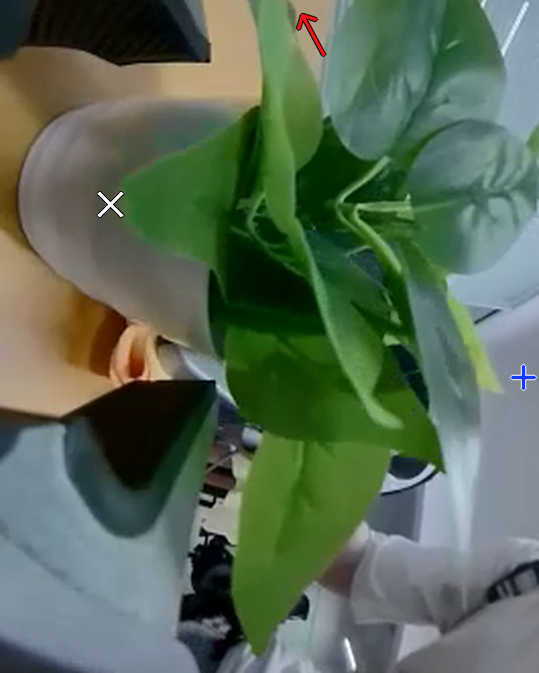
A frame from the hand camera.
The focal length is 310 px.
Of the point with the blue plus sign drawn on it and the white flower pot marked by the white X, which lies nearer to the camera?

the white flower pot marked by the white X

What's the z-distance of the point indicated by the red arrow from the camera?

approx. 0.290 m

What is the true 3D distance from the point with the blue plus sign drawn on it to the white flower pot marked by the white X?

approx. 3.304 m

